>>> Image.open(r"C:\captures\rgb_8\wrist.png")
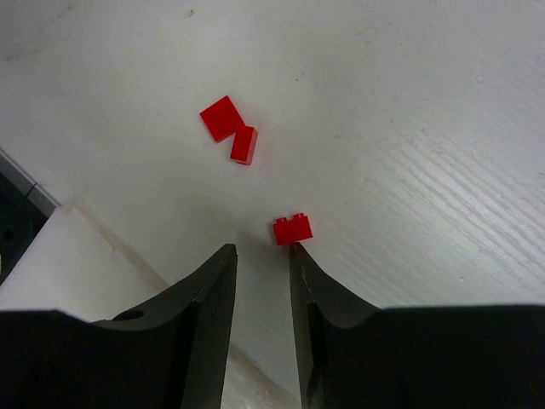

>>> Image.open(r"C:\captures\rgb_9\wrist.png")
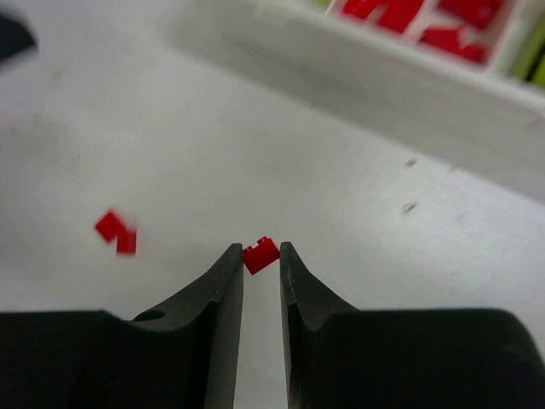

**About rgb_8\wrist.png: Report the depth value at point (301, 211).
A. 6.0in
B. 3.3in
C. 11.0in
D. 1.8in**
A

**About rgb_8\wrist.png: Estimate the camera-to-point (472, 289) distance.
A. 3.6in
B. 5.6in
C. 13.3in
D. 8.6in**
B

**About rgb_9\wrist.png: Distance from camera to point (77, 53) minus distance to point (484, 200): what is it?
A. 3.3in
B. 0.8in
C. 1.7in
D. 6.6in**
C

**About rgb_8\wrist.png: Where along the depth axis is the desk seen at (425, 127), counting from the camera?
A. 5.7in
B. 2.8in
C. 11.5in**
A

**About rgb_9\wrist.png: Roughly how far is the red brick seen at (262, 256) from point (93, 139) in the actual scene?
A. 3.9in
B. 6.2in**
B

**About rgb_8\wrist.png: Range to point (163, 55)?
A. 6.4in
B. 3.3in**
A

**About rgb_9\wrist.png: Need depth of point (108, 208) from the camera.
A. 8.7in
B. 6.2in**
A

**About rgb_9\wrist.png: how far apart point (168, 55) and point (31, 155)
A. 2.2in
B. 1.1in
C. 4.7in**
C

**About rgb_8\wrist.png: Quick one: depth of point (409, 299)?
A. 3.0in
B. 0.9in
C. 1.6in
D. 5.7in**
D

